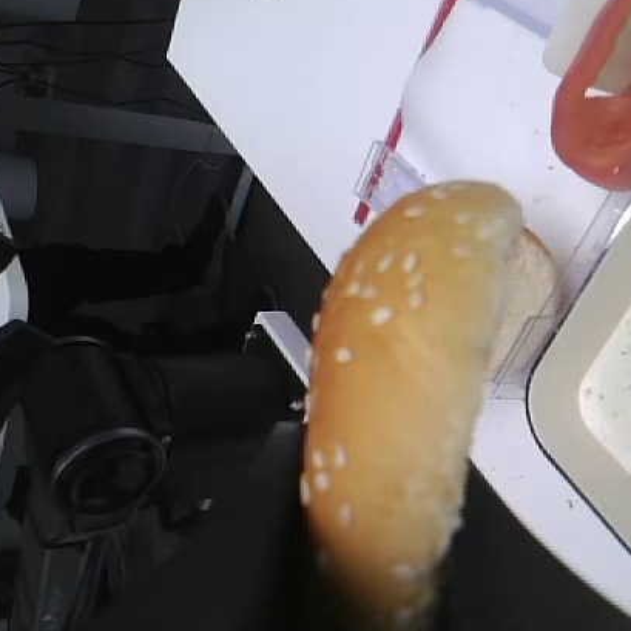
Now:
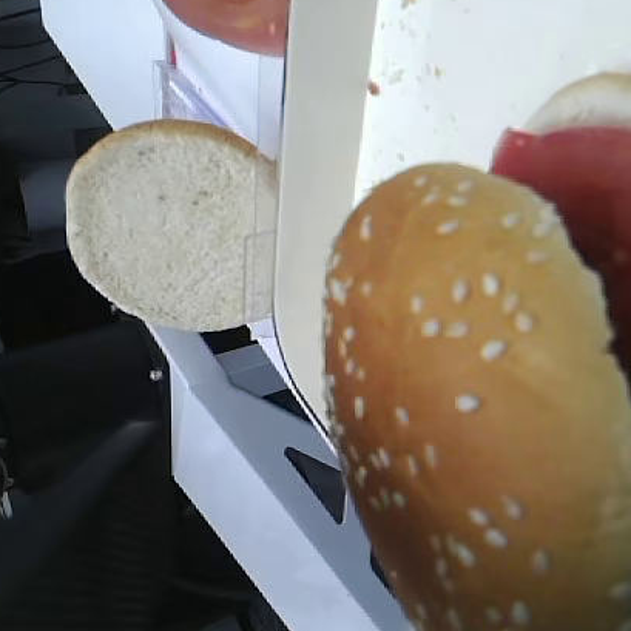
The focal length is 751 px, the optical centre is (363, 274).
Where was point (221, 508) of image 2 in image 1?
hidden
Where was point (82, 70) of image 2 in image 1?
[226, 112]
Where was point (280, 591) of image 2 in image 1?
hidden
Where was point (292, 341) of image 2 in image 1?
[538, 409]
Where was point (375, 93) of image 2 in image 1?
out of view
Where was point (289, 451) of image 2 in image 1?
hidden
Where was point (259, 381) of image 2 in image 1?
hidden
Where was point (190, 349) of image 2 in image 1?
hidden
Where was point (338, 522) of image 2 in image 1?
hidden
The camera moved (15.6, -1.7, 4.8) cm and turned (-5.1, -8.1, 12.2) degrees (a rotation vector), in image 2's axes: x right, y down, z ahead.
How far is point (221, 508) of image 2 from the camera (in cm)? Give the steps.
Same point in image 1: hidden, so can't triangulate
Depth ≈ 47.1 cm
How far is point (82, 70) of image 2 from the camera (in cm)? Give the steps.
Same point in image 1: (226, 112)
Lens distortion: small
Corrected for the turn = (226, 112) rotated by (5.1, 8.1, -12.2) degrees = (293, 66)
Disparity in x = 293 − 82 = 211 px
Pixels from centre = 293 − 363 = -70 px
Depth = (focal length × move right − pixels from centre × move ahead) / disparity = (751 × 15.6 − (-70) × 4.8) / 211 = (11715.6 − (-336)) / 211 = 12051.6 / 211 = 57.1 cm
